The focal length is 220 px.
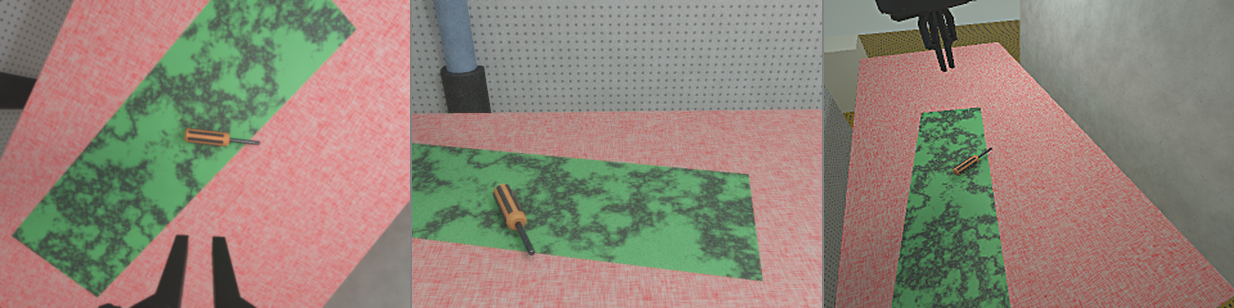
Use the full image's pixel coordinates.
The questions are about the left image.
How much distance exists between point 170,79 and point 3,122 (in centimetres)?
56.1

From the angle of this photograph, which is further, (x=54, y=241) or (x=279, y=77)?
(x=54, y=241)

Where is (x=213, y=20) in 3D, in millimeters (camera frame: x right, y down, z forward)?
(14, -217, 366)

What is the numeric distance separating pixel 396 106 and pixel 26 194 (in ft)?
2.258

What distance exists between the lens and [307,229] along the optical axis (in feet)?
1.440

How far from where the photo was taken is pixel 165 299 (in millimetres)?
73

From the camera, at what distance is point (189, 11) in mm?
363

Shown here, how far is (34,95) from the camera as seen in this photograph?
383 millimetres

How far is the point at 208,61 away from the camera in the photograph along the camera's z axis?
377mm

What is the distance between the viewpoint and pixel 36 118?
0.390 m

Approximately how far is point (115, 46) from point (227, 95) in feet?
0.666

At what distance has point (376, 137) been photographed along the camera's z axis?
407 millimetres

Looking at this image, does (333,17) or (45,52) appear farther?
(45,52)

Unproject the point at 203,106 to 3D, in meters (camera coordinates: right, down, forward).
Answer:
(-0.002, -0.083, 0.391)

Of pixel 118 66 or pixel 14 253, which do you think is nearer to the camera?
pixel 118 66

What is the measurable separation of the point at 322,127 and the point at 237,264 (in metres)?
0.311

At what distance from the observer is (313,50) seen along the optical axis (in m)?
0.377
